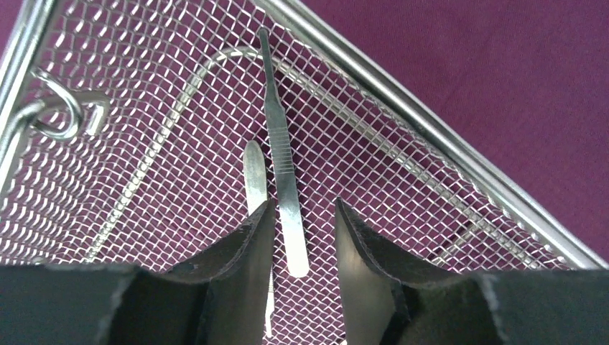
[request] Tell me the distance from the camera to point column 166, row 139. Report lengths in centimeters. No need to be exact.
[reply] 15 cm.
[request] Distance of point column 153, row 229 from camera < 40 cm?
[reply] Yes.
[request] What depth would a depth sensor at the camera report for point column 332, row 313? Report lengths in centimeters. No need to be exact.
[reply] 18 cm.
